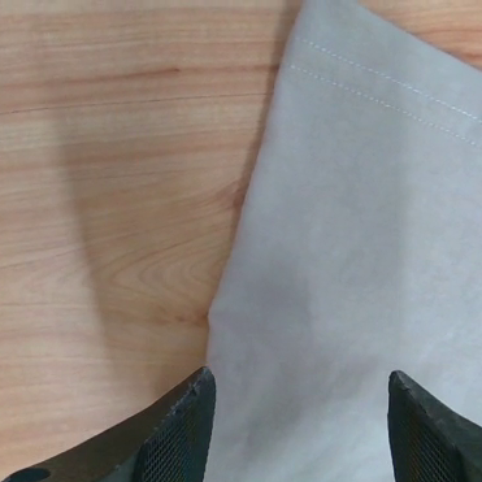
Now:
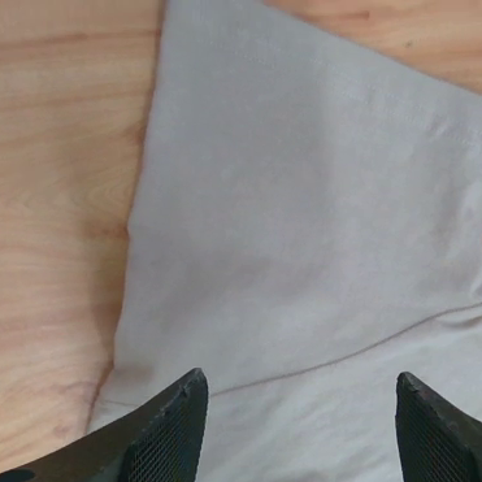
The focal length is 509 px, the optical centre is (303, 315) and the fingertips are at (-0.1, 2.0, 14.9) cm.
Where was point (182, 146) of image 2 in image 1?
[288, 216]
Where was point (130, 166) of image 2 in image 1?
[220, 239]
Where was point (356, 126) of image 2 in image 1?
out of view
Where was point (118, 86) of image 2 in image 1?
[215, 136]
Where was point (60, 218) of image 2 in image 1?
[125, 301]
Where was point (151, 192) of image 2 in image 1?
[243, 273]
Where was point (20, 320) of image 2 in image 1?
[65, 421]
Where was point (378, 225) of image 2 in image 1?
out of view
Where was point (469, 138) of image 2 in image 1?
out of view
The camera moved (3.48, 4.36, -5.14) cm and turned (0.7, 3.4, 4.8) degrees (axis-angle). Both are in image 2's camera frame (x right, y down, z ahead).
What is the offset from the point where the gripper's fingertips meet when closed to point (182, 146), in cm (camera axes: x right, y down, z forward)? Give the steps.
Same point in image 1: (288, 216)
Lens distortion: small
With the camera's turn undone = (288, 216) rotated by (-0.7, -3.4, -4.8) degrees = (250, 225)
Disparity in y = 225 − 146 = 79 px
Pixels from centre = 225 − 315 = -90 px
Depth = (focal length × move down − pixels from centre × move ahead) ÷ disparity = (509 × 4.36 − (-90) × (-5.14)) ÷ 79 = (2219.24 − 462.6) ÷ 79 = 1756.64 ÷ 79 = 22.2 cm
Right of the camera = (x − centre x) × depth ÷ focal length = (182 − 303) × 22.2 ÷ 509 = -5.3 cm
Down from the camera = (y − centre y) × depth ÷ focal length = (146 − 315) × 22.2 ÷ 509 = -7.4 cm
Offset = (right, down, depth) − fingertips = (-5.3, -7.4, 22.2) − (-0.1, 2.0, 14.9) = (-5.2, -9.4, 7.3) cm
Between the fingers? no
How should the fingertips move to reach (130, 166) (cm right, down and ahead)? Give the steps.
Same point in image 1: (220, 239)
Lens distortion: small
With the camera's turn undone = (220, 239) rotated by (-0.7, -3.4, -4.8) degrees = (183, 253)
Disparity in y = 253 − 166 = 87 px
Pixels from centre = 253 − 315 = -62 px
Depth = (focal length × move down − pixels from centre × move ahead) ÷ disparity = (509 × 4.36 − (-62) × (-5.14)) ÷ 87 = (2219.24 − 318.68) ÷ 87 = 1900.56 ÷ 87 = 21.8 cm
Right of the camera = (x − centre x) × depth ÷ focal length = (130 − 303) × 21.8 ÷ 509 = -7.4 cm
Down from the camera = (y − centre y) × depth ÷ focal length = (166 − 315) × 21.8 ÷ 509 = -6.4 cm
Offset = (right, down, depth) − fingertips = (-7.4, -6.4, 21.8) − (-0.1, 2.0, 14.9) = (-7.3, -8.4, 6.9) cm
Between the fingers? no
